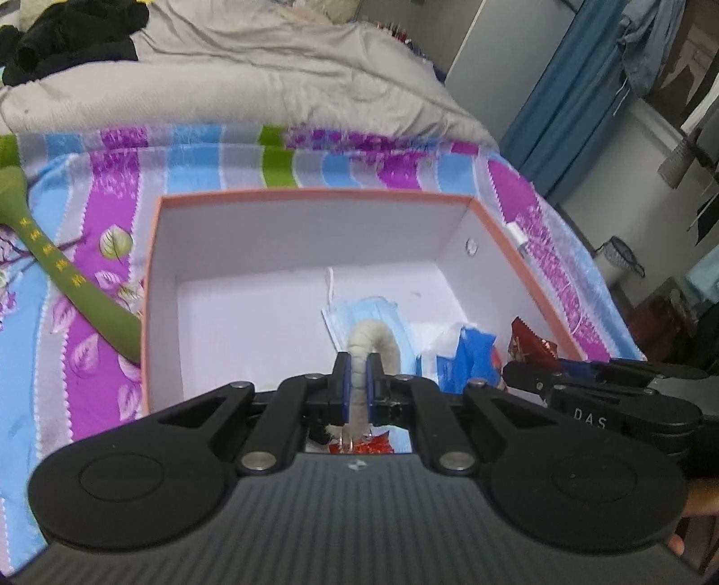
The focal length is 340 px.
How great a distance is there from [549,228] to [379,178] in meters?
0.336

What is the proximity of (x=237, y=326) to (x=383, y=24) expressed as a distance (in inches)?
79.08

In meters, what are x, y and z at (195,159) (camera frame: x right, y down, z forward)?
(-0.240, -0.179, 0.430)

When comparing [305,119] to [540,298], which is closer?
[540,298]

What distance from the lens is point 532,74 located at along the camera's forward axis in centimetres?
167.8

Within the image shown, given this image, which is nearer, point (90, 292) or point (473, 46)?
point (90, 292)

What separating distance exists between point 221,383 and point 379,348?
20.3 cm

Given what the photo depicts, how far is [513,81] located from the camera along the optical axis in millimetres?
1701

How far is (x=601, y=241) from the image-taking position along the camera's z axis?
1.814m

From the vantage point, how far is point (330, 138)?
0.544m

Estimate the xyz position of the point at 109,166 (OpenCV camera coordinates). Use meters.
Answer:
(-0.369, -0.171, 0.375)

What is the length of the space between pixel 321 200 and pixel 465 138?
1.811ft

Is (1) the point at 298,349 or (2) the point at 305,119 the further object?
(2) the point at 305,119

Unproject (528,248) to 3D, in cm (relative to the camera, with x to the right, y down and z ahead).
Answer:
(29.6, -6.0, 53.5)

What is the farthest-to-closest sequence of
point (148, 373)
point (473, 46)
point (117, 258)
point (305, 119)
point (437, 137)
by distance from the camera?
point (473, 46)
point (437, 137)
point (305, 119)
point (117, 258)
point (148, 373)

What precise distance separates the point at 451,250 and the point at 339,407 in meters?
0.368

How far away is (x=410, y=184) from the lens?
1.841 ft

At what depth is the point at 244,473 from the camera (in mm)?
55

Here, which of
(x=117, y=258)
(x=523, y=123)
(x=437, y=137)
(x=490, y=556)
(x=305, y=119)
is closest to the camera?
(x=490, y=556)

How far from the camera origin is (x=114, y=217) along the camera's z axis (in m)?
0.352

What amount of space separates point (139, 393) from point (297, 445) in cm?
28.1

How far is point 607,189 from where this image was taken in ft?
5.566

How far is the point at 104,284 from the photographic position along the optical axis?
0.983 feet
